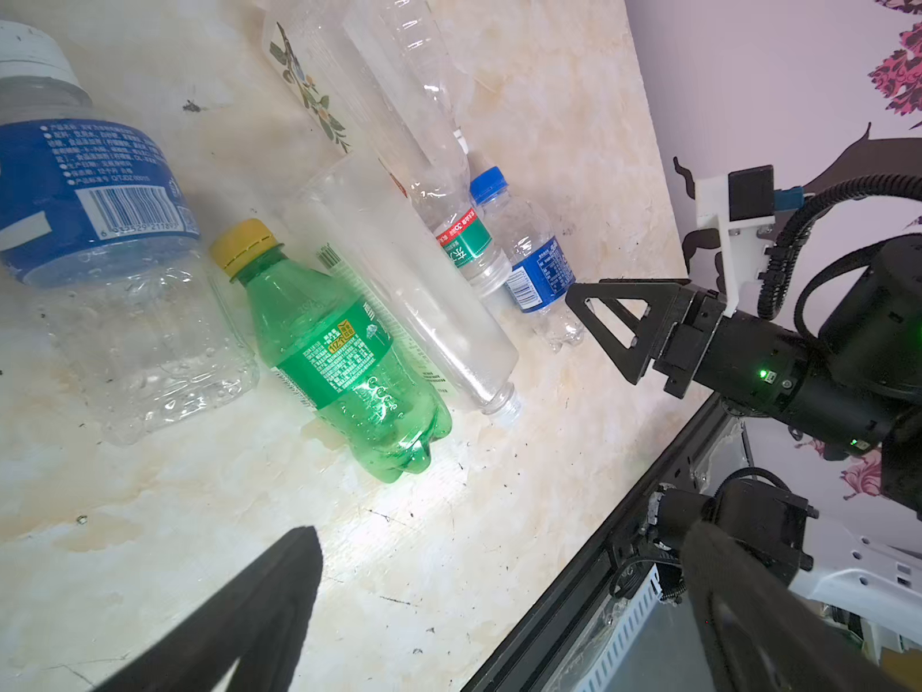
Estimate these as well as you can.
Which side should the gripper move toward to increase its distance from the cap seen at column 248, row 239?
right
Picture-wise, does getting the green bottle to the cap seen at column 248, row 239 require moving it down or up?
up
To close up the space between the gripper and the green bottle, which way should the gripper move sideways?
left
